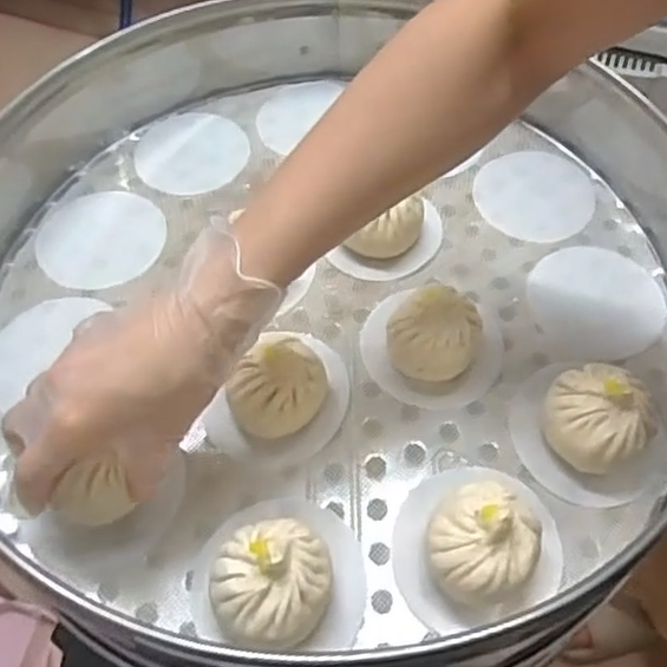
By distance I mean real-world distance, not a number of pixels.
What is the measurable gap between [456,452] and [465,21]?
269 millimetres

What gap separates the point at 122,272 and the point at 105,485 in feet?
0.64

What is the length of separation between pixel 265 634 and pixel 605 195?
40.9 centimetres

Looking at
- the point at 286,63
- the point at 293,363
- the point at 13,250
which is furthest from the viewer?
the point at 286,63

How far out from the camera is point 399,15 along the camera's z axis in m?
0.61

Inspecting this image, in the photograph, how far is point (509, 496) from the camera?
413mm

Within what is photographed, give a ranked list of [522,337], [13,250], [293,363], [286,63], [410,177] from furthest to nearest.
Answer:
[286,63], [13,250], [522,337], [293,363], [410,177]

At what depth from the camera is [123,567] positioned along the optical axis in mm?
451

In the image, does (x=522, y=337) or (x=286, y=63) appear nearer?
(x=522, y=337)

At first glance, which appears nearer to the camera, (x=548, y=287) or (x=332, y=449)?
(x=332, y=449)

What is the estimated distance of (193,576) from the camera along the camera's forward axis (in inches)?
17.59

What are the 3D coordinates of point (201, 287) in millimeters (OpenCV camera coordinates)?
(-64, -23, 365)

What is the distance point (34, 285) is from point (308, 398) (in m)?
0.24

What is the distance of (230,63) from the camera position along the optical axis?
2.132ft

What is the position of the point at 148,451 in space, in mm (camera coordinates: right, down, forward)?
(-96, 60, 401)

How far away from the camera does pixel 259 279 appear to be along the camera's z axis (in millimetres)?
357

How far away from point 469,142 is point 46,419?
0.823 ft

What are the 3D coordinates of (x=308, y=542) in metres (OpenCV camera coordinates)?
(-0.012, 0.107, 0.407)

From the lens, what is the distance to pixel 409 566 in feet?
1.45

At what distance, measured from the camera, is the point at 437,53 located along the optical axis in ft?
1.11

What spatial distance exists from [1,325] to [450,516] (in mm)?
345

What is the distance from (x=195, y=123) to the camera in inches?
25.31

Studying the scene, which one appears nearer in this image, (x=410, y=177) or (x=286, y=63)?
(x=410, y=177)
